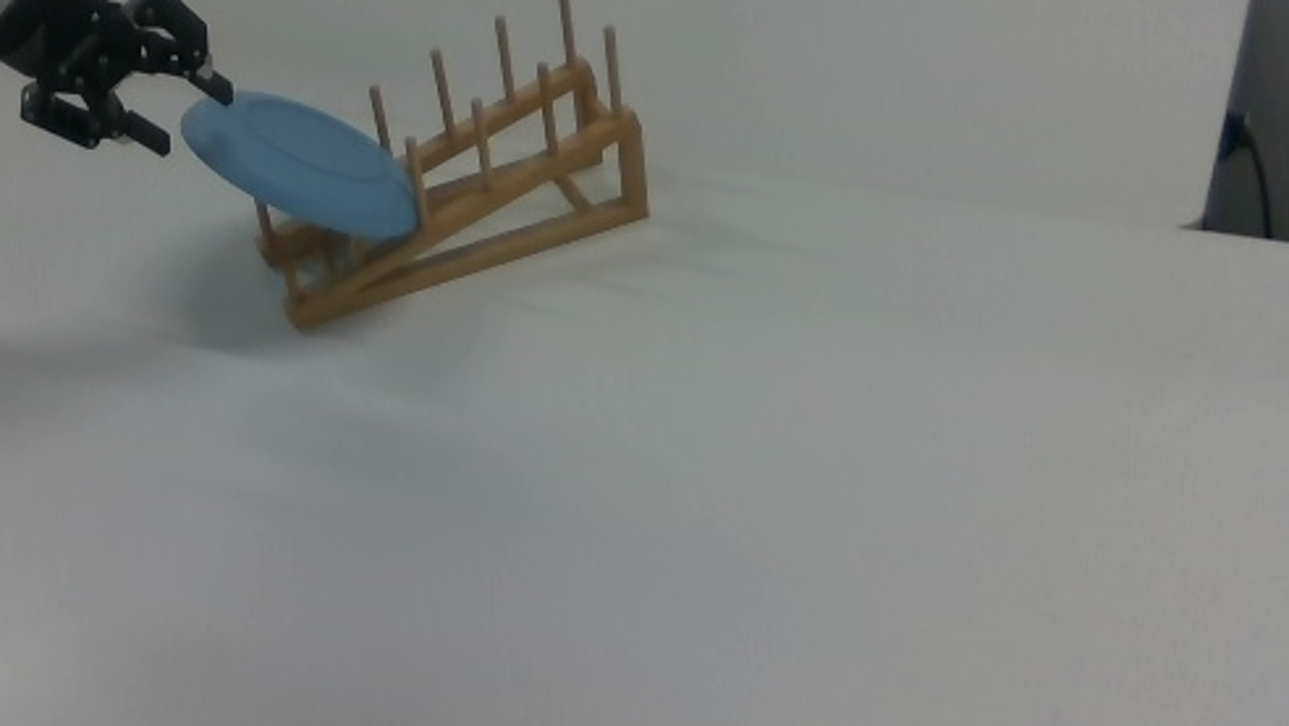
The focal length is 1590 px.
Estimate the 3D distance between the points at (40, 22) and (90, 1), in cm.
4.2
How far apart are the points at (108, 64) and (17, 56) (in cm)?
6.3
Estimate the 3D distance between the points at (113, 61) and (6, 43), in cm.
7.5
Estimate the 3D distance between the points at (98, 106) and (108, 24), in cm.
6.9
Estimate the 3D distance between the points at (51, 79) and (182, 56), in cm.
9.0
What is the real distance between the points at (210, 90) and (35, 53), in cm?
13.1
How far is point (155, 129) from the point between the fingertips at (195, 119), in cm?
3.3
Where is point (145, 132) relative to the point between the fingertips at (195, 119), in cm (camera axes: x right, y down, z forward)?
-3.6, 1.0, -0.2
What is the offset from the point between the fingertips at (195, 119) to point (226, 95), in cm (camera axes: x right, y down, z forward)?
2.6, -1.5, -2.3
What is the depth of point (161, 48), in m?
1.096
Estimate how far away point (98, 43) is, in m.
1.073
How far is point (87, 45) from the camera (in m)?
1.073
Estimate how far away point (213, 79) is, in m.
1.117
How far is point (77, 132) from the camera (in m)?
1.127
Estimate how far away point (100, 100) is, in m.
1.103
